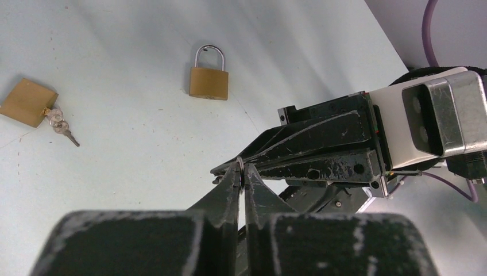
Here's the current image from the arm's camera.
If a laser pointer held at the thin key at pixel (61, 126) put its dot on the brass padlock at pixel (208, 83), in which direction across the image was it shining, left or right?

right

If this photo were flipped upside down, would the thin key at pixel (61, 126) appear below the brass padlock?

no

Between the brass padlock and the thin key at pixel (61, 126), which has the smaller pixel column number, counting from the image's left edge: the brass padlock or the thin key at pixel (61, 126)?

the thin key

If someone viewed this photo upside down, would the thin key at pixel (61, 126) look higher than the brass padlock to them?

yes

